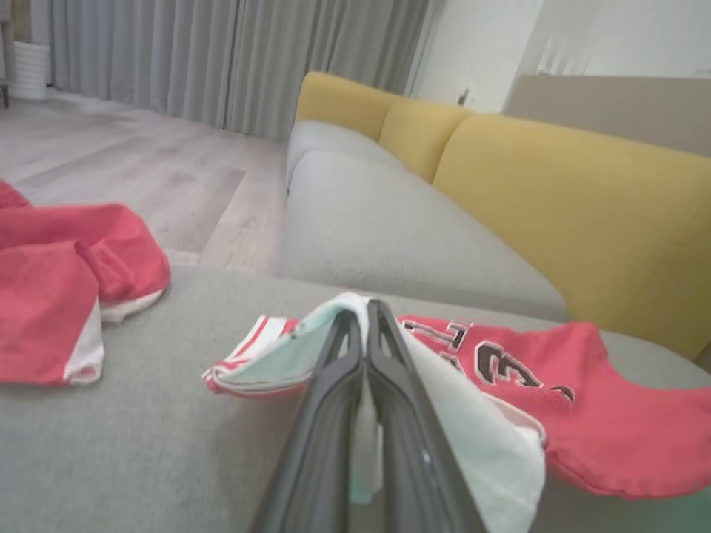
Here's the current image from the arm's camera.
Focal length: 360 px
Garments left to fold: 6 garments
- which one closer to camera, the point at (566, 498) or the point at (257, 20)? Reply in plain English.
- Pretty sure it's the point at (566, 498).
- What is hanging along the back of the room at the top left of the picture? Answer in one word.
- Curtains
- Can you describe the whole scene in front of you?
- My gripper is holding a red and white garment with lettering on it over a grey padded surface, and another red and white piece of cloth lies to the left. Behind it is a grey sofa with a yellow backrest, with a pale wood-look floor and grey curtains in the background.
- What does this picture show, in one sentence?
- It shows my gripper pinching a red and white garment on a grey sofa with yellow back cushions, in a room with grey curtains.
- If you measured straight from the point at (566, 498) to the yellow upholstered back cushions at (591, 199) with a ruler, what would you get? Reply in plain English.
- approx 0.747 metres
- does the point at (244, 43) sit closer to the lens than the yellow upholstered back cushions at (591, 199) does
- no
- Guess how far the point at (468, 64) is from the lens. Reply in plain English.
- Somewhere near 2.279 metres.
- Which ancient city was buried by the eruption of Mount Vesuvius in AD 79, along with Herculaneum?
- Pompeii
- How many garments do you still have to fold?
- 6 garments
